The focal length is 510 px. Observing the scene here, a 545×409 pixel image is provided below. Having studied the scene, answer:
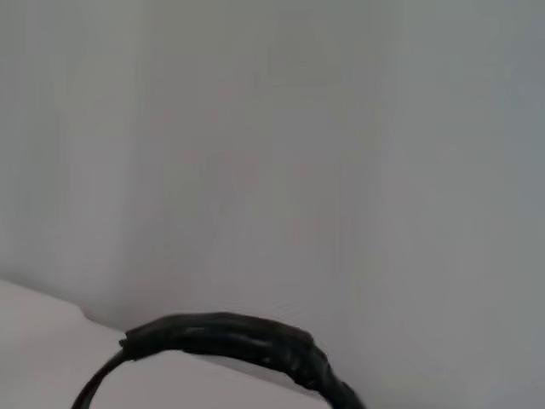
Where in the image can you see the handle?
(229, 339)

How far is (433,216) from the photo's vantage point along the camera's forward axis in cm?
41.3

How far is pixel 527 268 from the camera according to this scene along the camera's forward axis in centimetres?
38.4

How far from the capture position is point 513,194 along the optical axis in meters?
0.383

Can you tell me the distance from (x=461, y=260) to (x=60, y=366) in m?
0.344

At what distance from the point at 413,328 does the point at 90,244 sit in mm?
369

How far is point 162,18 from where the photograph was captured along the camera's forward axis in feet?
1.704

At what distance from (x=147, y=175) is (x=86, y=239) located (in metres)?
0.118

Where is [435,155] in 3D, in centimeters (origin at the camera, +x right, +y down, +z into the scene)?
(12.3, -3.9, 40.6)

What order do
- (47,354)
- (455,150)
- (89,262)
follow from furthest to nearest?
(89,262)
(47,354)
(455,150)

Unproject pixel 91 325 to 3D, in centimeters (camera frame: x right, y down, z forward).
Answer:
(-19.4, 12.4, 54.1)

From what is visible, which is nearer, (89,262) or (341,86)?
(341,86)

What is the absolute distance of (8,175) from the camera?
649mm

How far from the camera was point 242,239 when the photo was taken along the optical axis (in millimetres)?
497

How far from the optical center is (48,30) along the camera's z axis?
1.959ft

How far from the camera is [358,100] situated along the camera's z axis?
0.430m

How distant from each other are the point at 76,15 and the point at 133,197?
8.34 inches

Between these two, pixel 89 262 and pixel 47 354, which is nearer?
pixel 47 354
